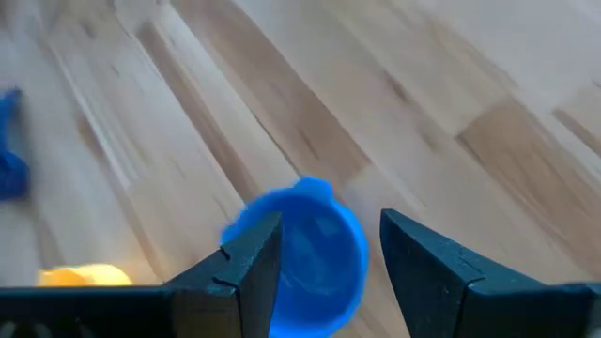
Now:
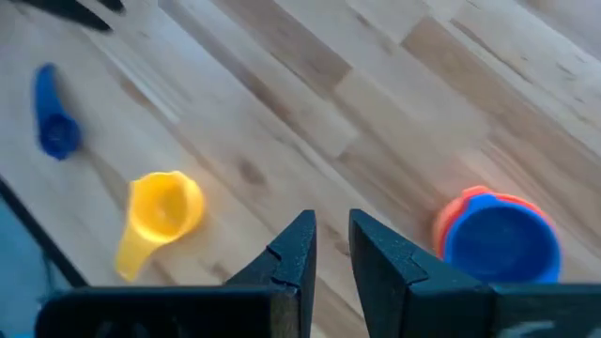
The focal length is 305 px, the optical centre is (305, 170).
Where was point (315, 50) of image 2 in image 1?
[320, 123]
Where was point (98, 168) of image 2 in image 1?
[35, 225]
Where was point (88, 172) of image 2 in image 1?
[25, 227]
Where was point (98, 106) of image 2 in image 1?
[51, 148]
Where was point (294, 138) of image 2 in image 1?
hidden
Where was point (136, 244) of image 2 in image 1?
out of view
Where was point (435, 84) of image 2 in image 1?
[509, 215]
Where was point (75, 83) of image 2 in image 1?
[36, 115]
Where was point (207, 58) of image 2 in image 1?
[177, 111]
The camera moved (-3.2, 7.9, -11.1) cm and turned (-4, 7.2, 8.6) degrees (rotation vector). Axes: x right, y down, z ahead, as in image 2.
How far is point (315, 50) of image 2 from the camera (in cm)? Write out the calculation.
Same point in image 1: (320, 123)
Lens distortion: small
Corrected for the turn = (320, 123) rotated by (4, -7.2, -8.6) degrees = (273, 102)
Disparity in y = 102 - 50 = 52 px
Pixels from centre = 102 - 170 = -68 px
Depth = (focal length · move down - pixels from centre · move ahead) / disparity = (305 · 7.9 - (-68) · (-11.1)) / 52 = (2409.5 - 754.8) / 52 = 1654.7 / 52 = 31.8 cm
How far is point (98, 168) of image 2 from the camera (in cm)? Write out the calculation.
Same point in image 1: (35, 225)
Lens distortion: small
Corrected for the turn = (35, 225) rotated by (4, -7.2, -8.6) degrees = (-25, 256)
Disparity in x = -25 - 98 = -123 px
Pixels from centre = -25 - 305 = -330 px
Depth = (focal length · move right - pixels from centre · move ahead) / disparity = (305 · (-3.2) - (-330) · (-11.1)) / (-123) = (-976 - 3663) / (-123) = -4639 / (-123) = 37.7 cm
